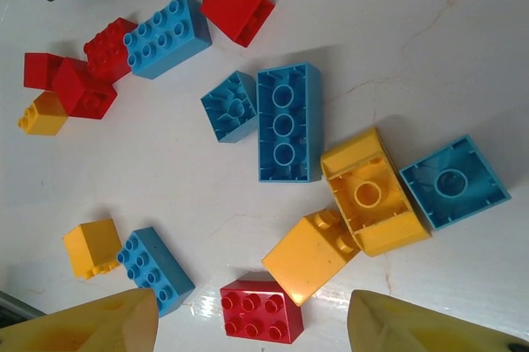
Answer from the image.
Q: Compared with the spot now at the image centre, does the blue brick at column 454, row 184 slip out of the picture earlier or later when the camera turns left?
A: earlier
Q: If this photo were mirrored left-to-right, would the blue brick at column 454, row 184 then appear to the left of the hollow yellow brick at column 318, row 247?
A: yes
